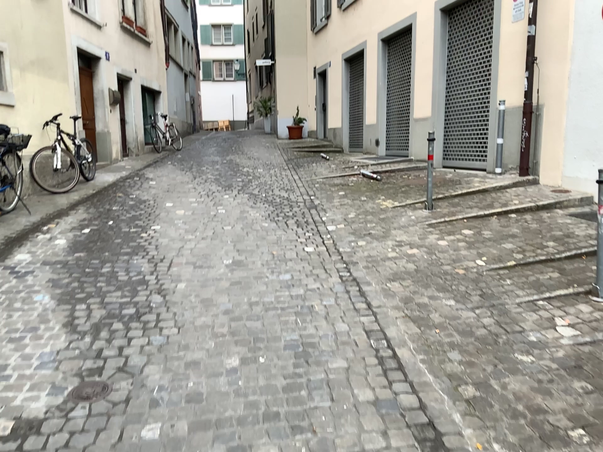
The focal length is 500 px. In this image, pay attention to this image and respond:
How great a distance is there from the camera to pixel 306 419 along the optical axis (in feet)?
7.02

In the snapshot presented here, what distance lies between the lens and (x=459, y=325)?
9.79 ft

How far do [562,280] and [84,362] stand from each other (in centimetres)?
322

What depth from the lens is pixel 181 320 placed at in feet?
10.0

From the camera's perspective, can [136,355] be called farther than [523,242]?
No

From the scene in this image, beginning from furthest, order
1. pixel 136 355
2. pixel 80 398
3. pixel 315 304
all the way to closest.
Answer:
pixel 315 304
pixel 136 355
pixel 80 398

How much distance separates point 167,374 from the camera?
2.48m

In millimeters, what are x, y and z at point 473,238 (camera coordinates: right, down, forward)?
(1628, 106, 4609)

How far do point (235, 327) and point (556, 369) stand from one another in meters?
1.72

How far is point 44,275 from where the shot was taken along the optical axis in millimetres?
3822

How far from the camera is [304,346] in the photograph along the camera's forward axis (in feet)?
9.03

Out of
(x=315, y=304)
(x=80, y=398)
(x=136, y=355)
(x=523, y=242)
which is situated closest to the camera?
(x=80, y=398)

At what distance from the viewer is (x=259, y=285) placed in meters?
3.61

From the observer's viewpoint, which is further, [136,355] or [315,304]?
[315,304]

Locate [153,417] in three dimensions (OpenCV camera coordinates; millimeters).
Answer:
(-619, 823, 2164)

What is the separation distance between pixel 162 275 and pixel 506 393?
2.51 m

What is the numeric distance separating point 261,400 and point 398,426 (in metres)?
0.61

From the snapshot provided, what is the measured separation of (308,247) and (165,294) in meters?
1.49

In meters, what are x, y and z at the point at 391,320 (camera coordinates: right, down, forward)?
(0.58, 0.57, 3.06)

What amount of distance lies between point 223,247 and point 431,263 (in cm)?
181

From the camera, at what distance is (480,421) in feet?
6.98

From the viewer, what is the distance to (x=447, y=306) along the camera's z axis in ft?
10.6
